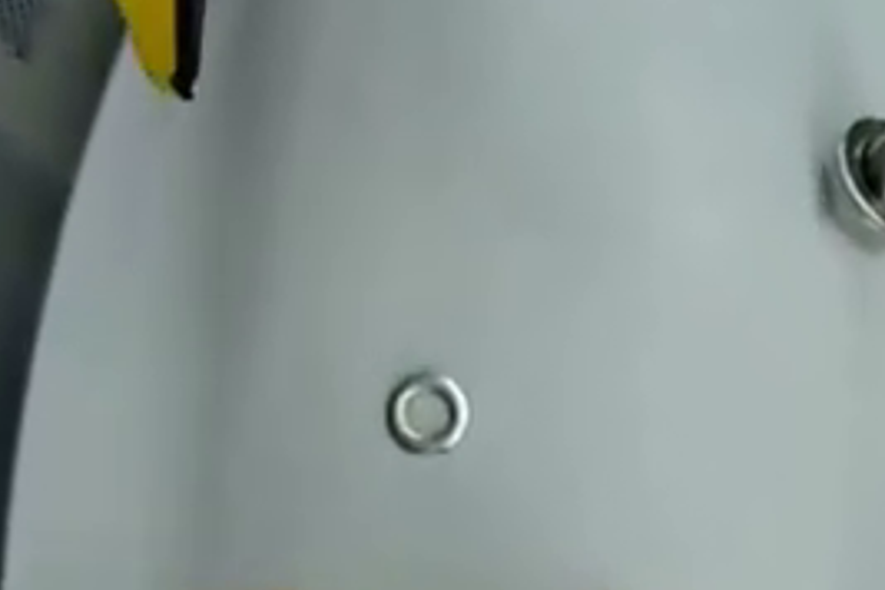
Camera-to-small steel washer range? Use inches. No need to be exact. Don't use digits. Six inches
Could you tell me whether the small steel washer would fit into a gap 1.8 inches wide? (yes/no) Yes
